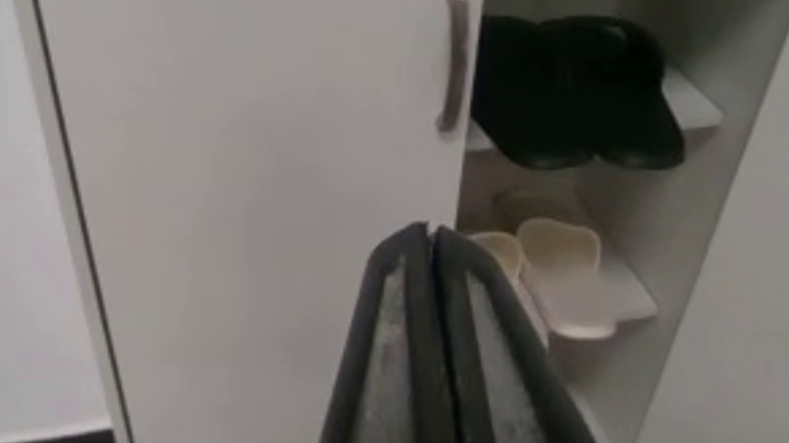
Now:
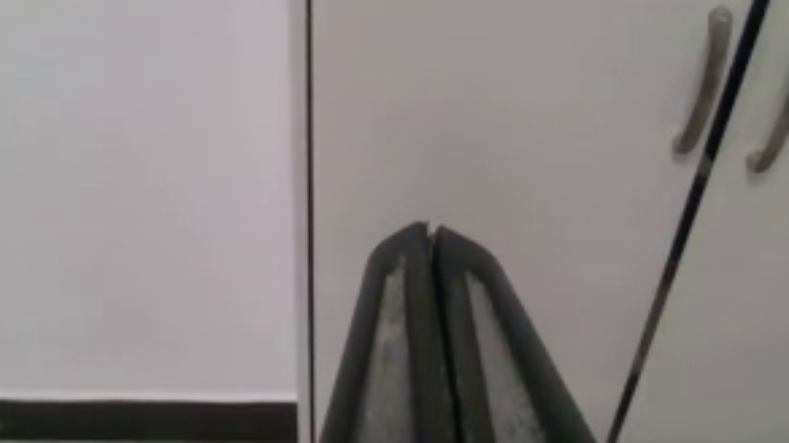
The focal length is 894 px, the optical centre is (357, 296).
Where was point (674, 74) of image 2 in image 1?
[424, 56]
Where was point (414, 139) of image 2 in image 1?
[177, 148]
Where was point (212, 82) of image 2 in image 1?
out of view
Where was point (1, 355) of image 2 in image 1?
out of view
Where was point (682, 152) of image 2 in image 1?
[446, 130]
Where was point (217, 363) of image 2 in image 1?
[41, 399]
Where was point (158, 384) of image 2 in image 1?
out of view
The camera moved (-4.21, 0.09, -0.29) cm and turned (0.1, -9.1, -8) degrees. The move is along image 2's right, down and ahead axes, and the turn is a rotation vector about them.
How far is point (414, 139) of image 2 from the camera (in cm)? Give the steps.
Match in image 1: (177, 148)
Lens distortion: small
Corrected for the turn = (177, 148) rotated by (-0.1, 9.1, 8) degrees = (343, 139)
Disparity in x = 343 - 414 = -71 px
Pixels from centre = 343 - 357 = -14 px
Depth = (focal length · move right - pixels from centre · move ahead) / disparity = (894 · (-4.21) - (-14) · (-0.29)) / (-71) = (-3763.74 - 4.06) / (-71) = -3767.8 / (-71) = 53.1 cm
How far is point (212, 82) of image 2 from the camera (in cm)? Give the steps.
Match in image 1: out of view, so can't triangulate
Depth by eye ≈ 80.6 cm
